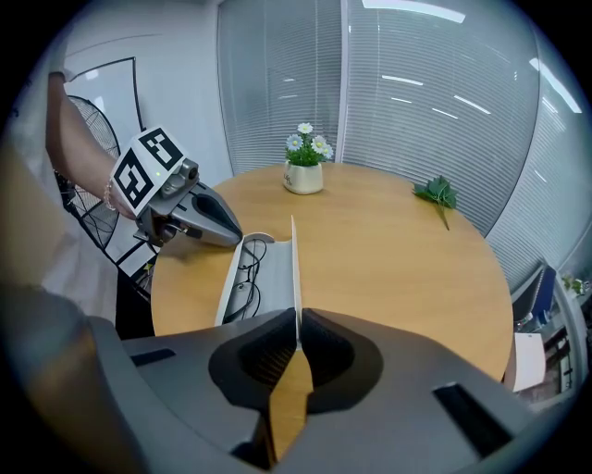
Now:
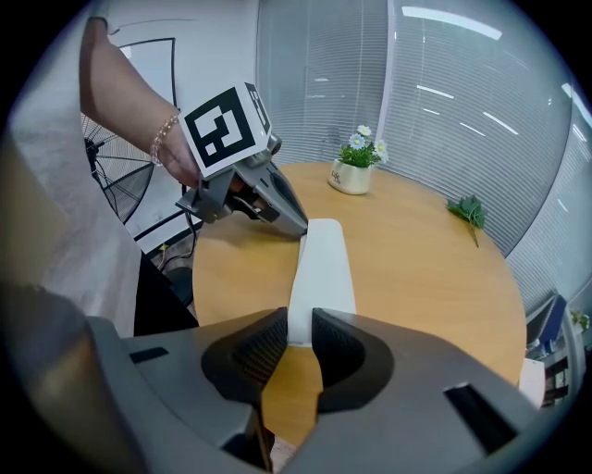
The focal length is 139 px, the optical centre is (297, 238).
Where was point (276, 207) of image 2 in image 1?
[197, 227]
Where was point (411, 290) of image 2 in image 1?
[347, 289]
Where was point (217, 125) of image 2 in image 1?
[131, 177]
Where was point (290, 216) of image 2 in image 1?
[216, 231]
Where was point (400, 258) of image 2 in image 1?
[341, 255]
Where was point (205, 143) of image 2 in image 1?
[129, 192]
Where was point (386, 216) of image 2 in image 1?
[336, 211]
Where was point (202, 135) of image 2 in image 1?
[125, 187]
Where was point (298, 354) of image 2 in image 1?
hidden
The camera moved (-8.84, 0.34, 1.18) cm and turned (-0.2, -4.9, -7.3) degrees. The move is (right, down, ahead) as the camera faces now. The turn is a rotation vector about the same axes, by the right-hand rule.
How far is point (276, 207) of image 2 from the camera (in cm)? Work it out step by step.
In image 1: (197, 227)
Lens distortion: too large to triangulate
Depth ≈ 15.9 cm
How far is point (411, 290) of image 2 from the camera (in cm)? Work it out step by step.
In image 1: (347, 289)
Lens distortion: too large to triangulate
Depth ≈ 16.1 cm
